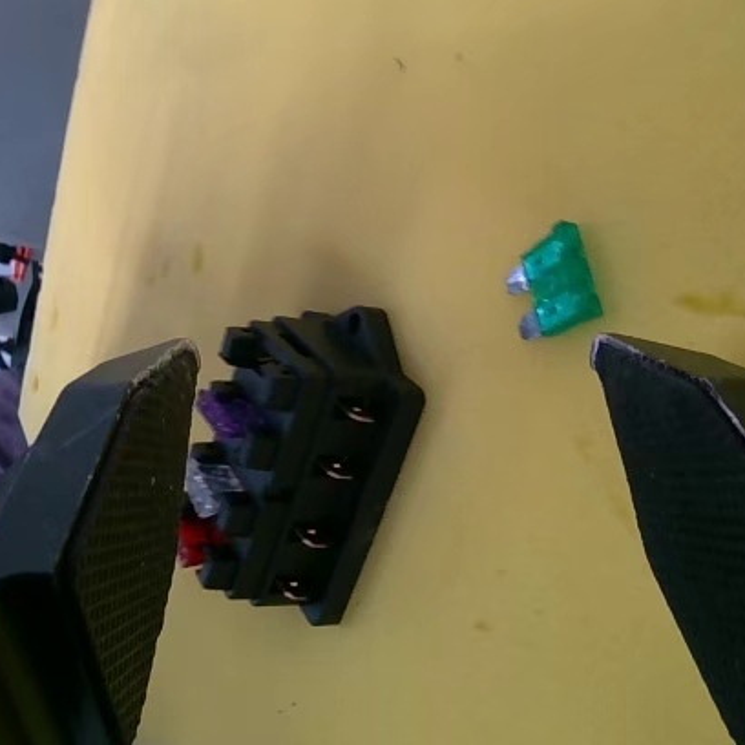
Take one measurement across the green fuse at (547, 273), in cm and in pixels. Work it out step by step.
True size ≈ 1.7 cm
Endpoints: (538, 244), (564, 329)
Size in the image = √((564 − 538)² + (329 − 244)²) = 89 px
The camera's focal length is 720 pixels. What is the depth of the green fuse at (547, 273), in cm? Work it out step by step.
Depth = focal length × true size ÷ size in the image = 720 × 1.7 ÷ 89 = 13.8 cm
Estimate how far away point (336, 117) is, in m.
0.208
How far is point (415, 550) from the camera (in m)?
0.159
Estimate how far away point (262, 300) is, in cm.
23.4
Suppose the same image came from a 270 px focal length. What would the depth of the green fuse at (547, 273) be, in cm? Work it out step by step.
Depth = focal length × true size ÷ size in the image = 270 × 1.7 ÷ 89 = 5.2 cm
